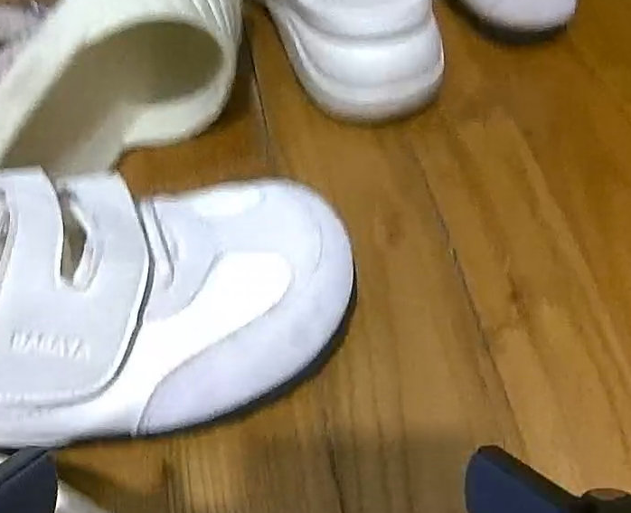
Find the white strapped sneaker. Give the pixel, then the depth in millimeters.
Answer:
[67,321], 224 millimeters

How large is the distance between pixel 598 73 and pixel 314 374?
259mm

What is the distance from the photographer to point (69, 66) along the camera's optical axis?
29.7cm

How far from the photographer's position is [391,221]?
32.9 cm

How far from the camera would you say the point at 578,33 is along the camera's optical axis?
0.406 m

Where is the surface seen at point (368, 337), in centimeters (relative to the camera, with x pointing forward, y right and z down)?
(29.4, 2.3, 3.5)

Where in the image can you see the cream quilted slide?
(132,22)

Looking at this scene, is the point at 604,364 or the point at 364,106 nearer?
the point at 604,364

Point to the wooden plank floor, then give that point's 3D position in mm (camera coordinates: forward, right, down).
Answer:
[529, 175], at (340, 112, -43)

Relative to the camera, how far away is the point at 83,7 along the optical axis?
30.2cm

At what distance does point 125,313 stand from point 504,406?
0.513ft

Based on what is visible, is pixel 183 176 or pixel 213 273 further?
pixel 183 176

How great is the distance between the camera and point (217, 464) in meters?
0.265

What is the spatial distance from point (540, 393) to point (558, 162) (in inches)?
5.27

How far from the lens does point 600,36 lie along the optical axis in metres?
0.405

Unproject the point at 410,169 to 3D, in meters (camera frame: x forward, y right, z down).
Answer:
(0.348, 0.050, -0.045)

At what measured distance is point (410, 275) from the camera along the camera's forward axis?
0.310m

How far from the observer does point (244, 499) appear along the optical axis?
0.256m

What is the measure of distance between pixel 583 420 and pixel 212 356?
15.4 centimetres

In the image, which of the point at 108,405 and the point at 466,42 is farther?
the point at 466,42
